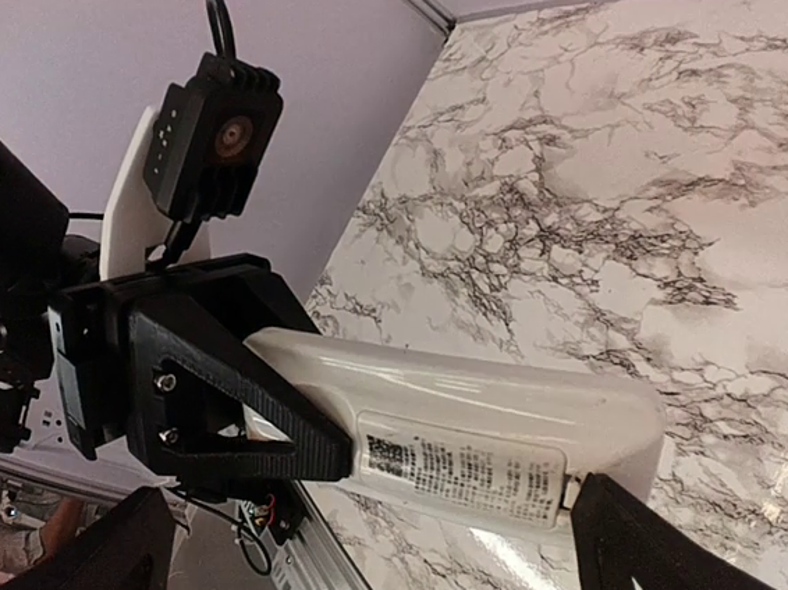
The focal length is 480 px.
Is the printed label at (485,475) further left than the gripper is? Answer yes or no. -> no
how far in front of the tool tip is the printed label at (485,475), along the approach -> 1.3 cm
